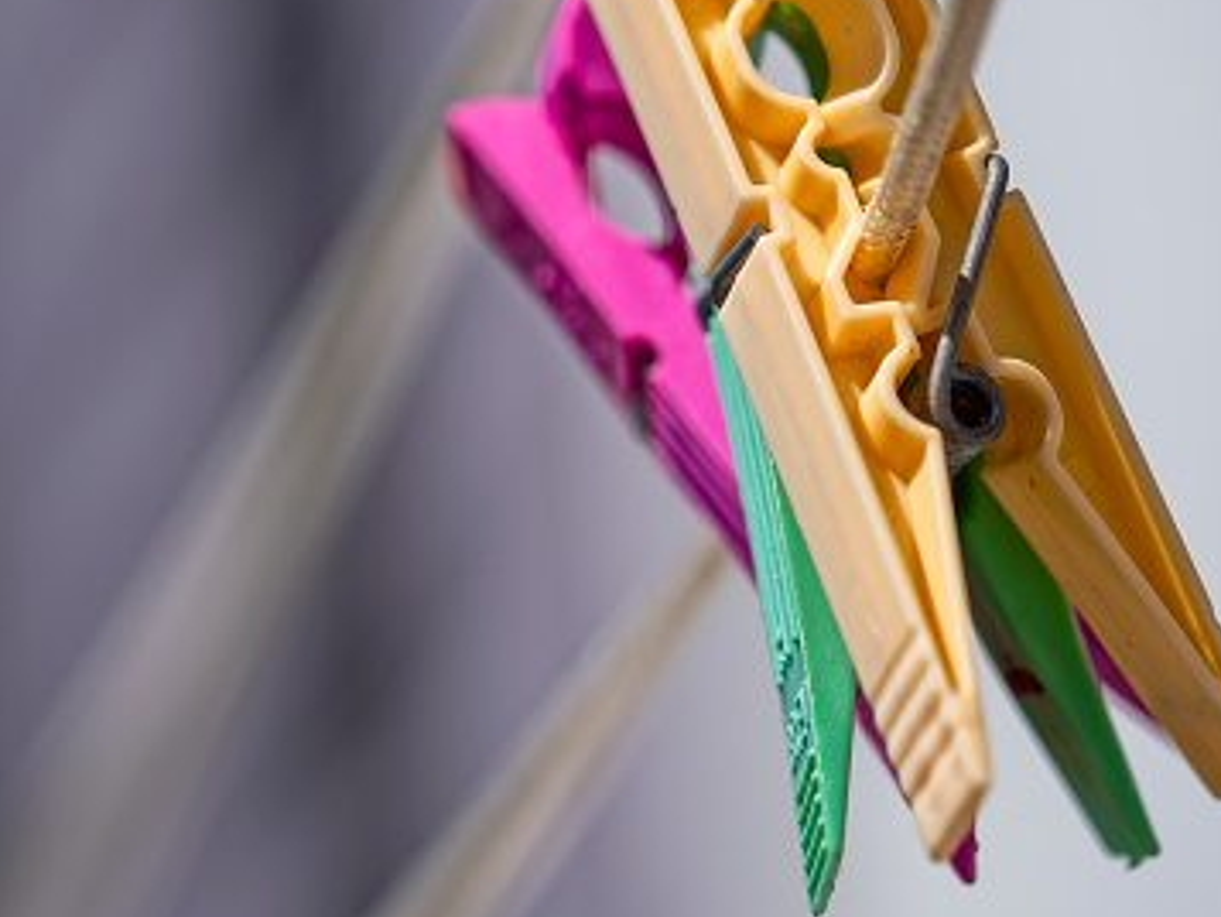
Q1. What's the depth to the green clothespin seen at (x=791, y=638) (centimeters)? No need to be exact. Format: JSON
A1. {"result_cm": 21}

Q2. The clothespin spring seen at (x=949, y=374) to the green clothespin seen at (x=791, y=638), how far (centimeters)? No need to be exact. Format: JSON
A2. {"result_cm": 2}

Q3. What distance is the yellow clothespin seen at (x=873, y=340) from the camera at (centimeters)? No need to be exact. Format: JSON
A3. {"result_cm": 21}

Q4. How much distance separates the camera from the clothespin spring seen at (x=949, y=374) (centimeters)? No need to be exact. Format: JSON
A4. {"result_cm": 21}

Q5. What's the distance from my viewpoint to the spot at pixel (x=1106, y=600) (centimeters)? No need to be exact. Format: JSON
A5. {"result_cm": 21}

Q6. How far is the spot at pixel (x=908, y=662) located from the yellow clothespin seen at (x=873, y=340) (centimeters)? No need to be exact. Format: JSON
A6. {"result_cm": 3}

